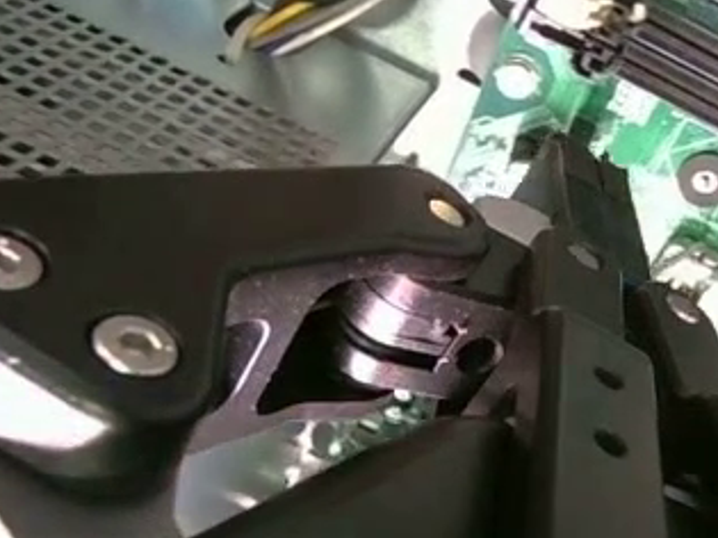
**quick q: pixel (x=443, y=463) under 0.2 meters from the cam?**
yep

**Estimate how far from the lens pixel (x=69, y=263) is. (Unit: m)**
about 0.082 meters

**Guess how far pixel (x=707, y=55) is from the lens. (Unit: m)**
about 0.162 meters

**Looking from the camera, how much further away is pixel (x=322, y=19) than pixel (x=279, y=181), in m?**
about 0.068 meters

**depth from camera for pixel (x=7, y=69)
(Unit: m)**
about 0.160 meters

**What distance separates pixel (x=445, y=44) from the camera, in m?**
about 0.196 meters

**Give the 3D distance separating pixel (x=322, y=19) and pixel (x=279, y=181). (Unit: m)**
about 0.077 meters

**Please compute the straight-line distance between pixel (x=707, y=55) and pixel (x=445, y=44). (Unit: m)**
about 0.057 meters

